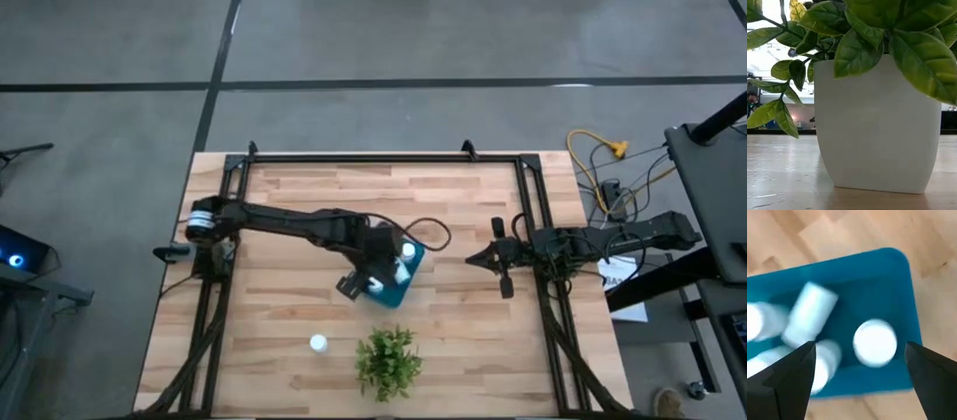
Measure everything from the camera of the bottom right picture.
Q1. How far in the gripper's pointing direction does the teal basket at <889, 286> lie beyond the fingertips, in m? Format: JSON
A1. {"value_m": 0.130}

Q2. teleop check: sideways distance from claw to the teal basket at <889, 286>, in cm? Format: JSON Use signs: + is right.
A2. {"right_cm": 4.4}

